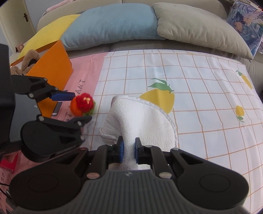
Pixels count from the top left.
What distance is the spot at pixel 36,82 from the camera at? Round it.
14 cm

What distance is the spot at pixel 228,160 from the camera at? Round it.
15 cm

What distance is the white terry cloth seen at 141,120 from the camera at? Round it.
15 cm

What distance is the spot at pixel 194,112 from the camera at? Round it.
21 cm

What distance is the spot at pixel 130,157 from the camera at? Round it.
12 cm

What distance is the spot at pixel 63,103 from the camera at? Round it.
27 cm

